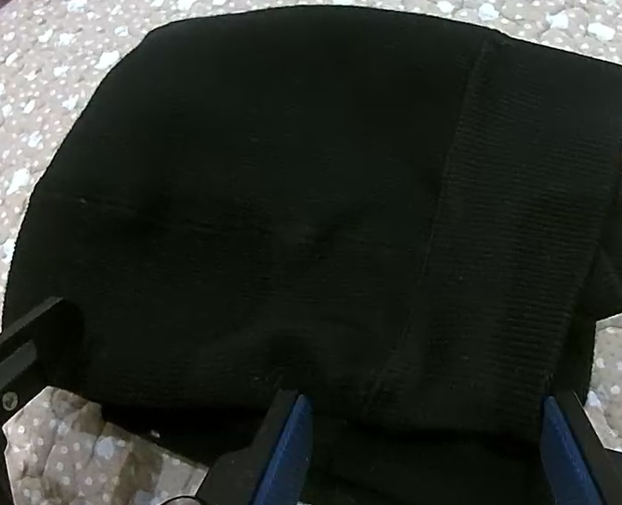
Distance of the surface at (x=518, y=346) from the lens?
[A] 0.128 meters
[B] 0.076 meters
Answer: A
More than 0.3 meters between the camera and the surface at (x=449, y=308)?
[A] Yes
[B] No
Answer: B
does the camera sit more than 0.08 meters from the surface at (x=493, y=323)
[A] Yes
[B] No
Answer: A
